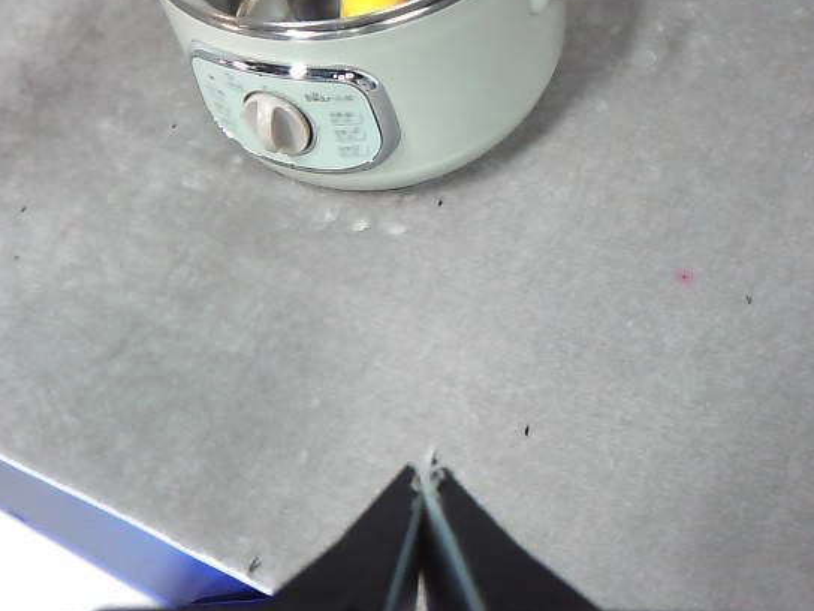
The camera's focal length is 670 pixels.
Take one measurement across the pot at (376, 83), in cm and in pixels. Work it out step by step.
Physical size ≈ 20.6 cm
Opposite edges: (201, 92), (543, 92)
Apparent size = 543 - 201 = 342 px
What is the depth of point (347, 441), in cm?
37.9
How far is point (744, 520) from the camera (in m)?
0.335
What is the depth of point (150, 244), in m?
0.452
